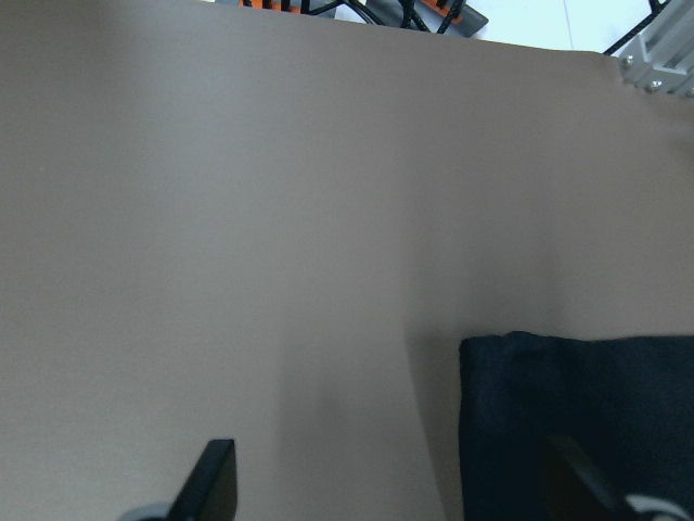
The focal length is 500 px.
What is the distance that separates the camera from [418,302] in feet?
0.902

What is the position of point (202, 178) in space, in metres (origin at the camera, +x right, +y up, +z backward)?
(-0.081, 0.047, -0.282)

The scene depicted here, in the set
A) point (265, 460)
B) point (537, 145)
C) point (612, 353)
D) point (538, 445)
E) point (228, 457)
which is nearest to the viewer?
point (228, 457)

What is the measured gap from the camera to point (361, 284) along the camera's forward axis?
27.4cm

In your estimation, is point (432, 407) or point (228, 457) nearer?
point (228, 457)

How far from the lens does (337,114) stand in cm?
31.0

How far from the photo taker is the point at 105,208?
0.267 metres

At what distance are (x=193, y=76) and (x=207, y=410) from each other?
195mm

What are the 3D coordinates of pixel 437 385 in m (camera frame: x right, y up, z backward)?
(0.046, -0.063, -0.258)

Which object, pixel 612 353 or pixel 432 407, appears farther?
pixel 612 353

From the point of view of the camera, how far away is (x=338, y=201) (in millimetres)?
290

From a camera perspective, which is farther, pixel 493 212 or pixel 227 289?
pixel 493 212

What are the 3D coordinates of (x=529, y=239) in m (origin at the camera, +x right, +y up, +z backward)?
(0.109, 0.014, -0.302)

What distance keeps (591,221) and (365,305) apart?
15.7 cm

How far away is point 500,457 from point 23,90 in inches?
12.75

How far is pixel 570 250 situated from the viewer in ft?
0.999

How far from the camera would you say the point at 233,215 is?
10.90 inches

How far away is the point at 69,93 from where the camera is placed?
0.940ft

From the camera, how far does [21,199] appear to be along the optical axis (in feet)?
0.858

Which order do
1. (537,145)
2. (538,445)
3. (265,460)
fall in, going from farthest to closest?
(537,145) → (538,445) → (265,460)

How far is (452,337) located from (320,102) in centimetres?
16.2

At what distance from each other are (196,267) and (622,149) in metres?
0.285

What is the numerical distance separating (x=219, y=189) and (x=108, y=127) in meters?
0.072
